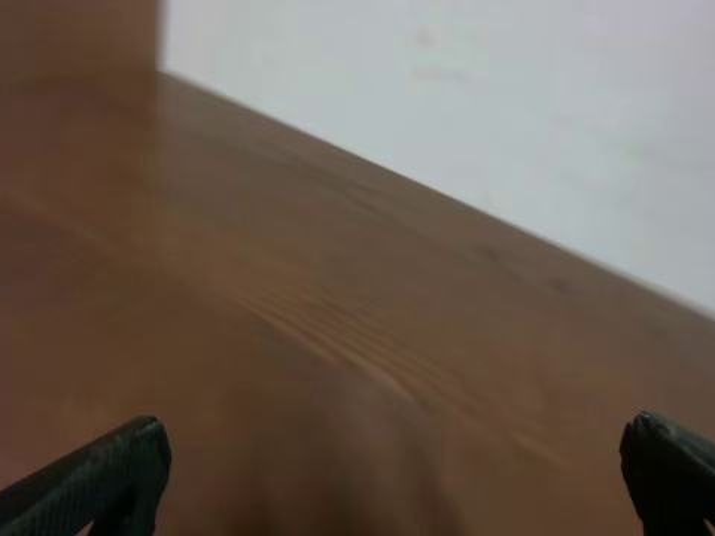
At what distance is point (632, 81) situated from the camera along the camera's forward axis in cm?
49.1

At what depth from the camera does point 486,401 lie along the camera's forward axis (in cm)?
34.9

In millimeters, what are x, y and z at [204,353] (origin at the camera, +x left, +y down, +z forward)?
(98, 56, 322)

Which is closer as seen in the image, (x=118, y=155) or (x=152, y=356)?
(x=152, y=356)

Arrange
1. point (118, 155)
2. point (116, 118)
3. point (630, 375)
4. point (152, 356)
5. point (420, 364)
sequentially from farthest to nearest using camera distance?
point (116, 118) > point (118, 155) > point (630, 375) > point (420, 364) > point (152, 356)

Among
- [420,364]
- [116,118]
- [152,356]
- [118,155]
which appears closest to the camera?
[152,356]

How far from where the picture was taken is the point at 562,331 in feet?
1.468

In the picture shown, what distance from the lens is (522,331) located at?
1.414 ft

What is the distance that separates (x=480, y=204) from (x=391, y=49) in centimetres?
22.0

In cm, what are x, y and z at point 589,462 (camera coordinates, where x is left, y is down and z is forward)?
(-16.3, 13.7, 32.6)

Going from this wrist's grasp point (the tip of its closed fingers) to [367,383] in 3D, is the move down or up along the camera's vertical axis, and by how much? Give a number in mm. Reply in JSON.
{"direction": "down", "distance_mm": 46}

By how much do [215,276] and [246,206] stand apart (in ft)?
0.370

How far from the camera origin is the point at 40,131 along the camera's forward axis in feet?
1.598

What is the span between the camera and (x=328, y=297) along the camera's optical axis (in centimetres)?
40.0

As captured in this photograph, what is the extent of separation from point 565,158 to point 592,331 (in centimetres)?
21.3

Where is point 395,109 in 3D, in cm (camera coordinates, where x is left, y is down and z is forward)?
(-4.9, -20.0, 60.8)

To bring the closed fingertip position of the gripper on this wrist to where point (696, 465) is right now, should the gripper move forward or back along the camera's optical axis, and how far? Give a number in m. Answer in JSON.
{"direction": "back", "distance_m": 0.027}

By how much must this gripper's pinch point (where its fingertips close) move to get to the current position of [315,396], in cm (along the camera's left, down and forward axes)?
(3.4, 4.9, 22.0)

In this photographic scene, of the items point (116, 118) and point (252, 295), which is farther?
point (116, 118)

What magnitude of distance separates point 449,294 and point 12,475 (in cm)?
33.3

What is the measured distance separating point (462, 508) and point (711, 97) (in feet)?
1.578

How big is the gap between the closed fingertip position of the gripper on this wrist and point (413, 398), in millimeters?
248

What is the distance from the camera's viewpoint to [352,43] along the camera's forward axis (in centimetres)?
59.3

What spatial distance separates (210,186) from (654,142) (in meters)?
0.476

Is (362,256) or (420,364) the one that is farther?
(362,256)

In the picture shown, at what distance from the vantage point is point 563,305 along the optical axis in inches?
19.12

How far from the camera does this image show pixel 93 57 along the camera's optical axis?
612 millimetres
